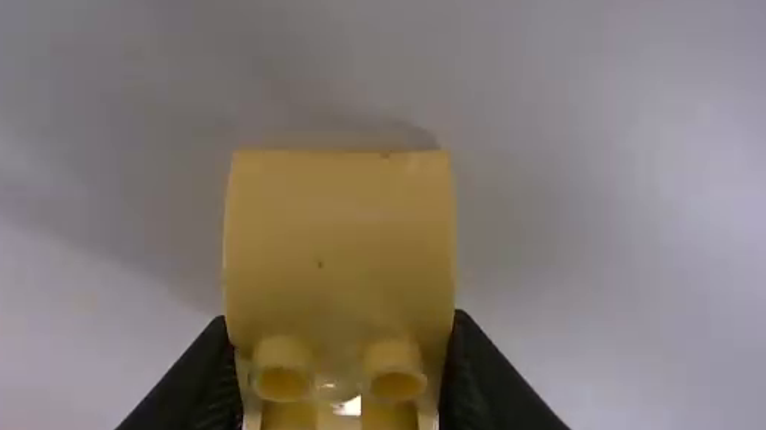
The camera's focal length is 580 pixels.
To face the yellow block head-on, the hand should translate 0.0cm left and 2.3cm up.
